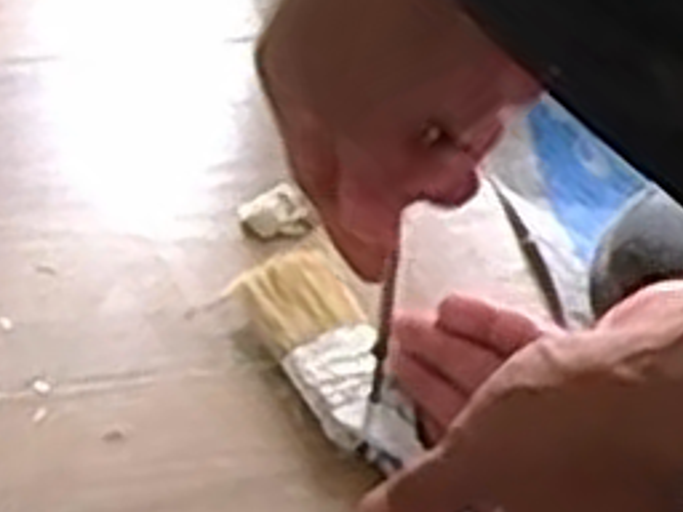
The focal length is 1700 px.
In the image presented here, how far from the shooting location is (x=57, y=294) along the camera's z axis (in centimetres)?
64.5

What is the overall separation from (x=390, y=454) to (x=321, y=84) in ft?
0.53

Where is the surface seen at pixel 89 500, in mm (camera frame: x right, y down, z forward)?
(-85, 82, 574)

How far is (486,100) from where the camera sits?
19.68 inches

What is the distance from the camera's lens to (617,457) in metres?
0.48

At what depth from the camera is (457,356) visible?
0.59 m

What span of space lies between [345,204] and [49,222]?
0.624 feet

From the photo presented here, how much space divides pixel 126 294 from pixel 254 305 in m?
0.05

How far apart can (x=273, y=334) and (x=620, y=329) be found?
0.561 feet

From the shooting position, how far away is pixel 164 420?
603 millimetres

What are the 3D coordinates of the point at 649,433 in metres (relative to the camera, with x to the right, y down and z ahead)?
(0.079, 0.045, 0.462)

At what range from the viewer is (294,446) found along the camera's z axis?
0.60 meters

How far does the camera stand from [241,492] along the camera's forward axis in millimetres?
582

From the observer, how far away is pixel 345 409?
0.60 m

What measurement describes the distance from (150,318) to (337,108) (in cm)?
18.7

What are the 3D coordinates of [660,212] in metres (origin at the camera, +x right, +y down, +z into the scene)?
(0.111, -0.016, 0.620)

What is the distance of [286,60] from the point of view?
48.8 centimetres
